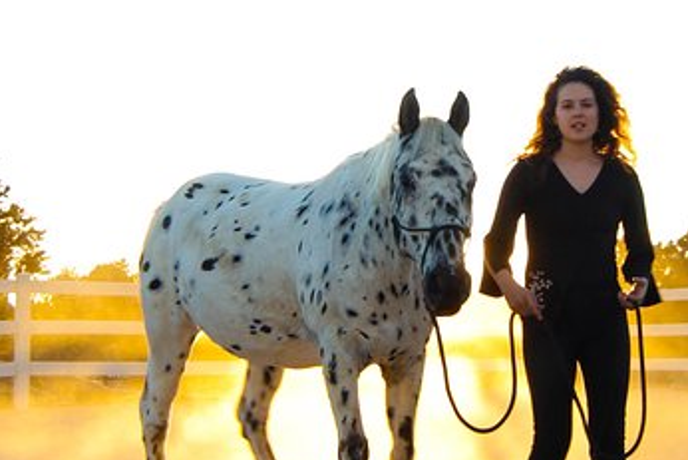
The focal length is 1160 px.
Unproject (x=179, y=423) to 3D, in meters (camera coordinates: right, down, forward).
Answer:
(-1.56, 1.84, 11.14)

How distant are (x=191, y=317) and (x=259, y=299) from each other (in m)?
0.66

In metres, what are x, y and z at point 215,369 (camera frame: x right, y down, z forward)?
(-1.44, 1.57, 13.11)

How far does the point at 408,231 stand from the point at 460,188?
9.8 inches

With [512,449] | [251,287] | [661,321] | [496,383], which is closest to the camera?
[251,287]

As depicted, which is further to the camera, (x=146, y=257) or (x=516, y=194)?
(x=146, y=257)

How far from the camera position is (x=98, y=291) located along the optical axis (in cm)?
1284

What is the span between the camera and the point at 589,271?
413cm

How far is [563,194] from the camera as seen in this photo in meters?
4.17

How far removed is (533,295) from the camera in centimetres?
415

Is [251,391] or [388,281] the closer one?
[388,281]

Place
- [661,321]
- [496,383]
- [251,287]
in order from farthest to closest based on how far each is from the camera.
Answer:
[661,321] > [496,383] > [251,287]

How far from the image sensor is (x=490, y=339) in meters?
17.8

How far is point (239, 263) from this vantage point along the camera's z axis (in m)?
5.51

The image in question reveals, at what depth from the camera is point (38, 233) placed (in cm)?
2767

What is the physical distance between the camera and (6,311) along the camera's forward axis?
27160 millimetres

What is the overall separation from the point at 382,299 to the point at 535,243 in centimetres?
71

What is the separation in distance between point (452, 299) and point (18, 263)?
80.8 ft

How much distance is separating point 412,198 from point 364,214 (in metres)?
0.55

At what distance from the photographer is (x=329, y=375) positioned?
4.73 metres

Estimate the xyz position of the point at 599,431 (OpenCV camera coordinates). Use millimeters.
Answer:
(921, 723, 4127)

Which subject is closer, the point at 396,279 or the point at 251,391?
the point at 396,279

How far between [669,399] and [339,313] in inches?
340
